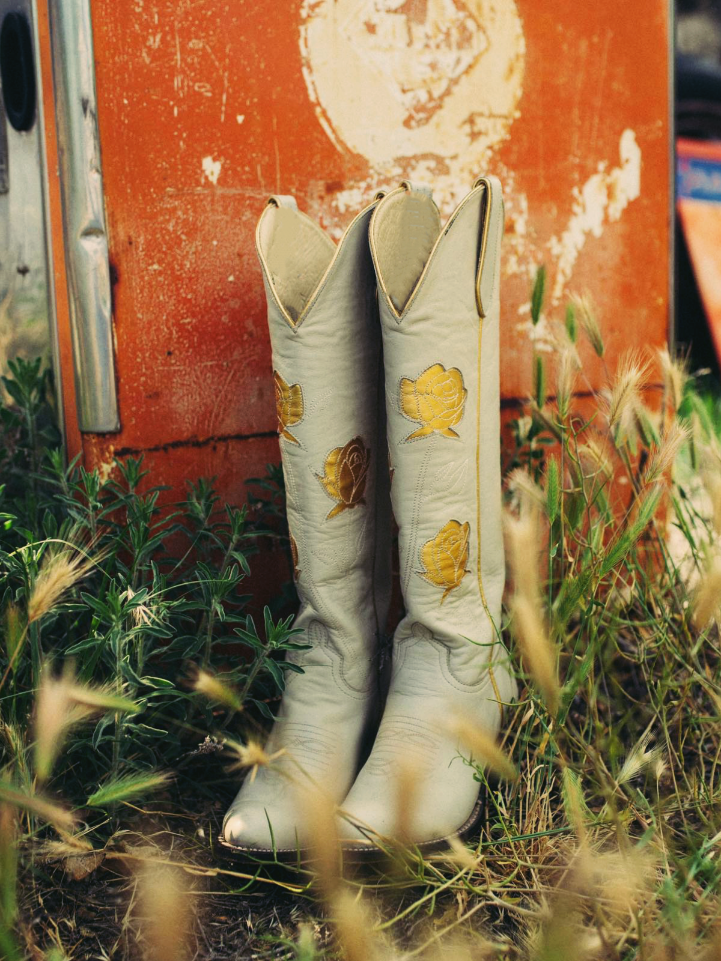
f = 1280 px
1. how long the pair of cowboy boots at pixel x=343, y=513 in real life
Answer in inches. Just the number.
17.8
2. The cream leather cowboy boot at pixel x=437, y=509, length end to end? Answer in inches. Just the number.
17.7
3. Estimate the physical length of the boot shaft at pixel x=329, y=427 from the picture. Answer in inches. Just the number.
13.4
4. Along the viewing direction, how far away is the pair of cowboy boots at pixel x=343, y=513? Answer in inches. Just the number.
35.4
